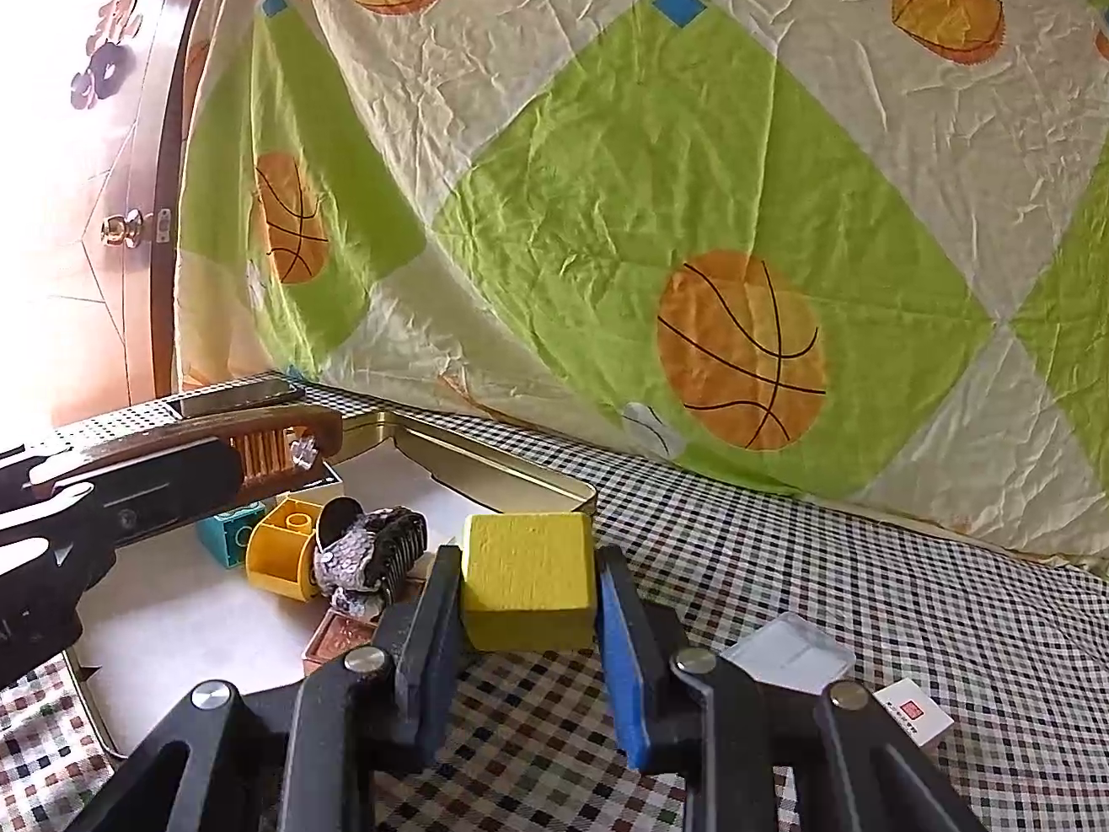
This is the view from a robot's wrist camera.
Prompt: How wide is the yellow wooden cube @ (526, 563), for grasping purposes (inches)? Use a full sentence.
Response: The estimated width of the yellow wooden cube @ (526, 563) is 1.1 in.

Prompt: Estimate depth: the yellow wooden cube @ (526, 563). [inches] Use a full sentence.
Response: The yellow wooden cube @ (526, 563) appears at a camera distance of 4.2 in.

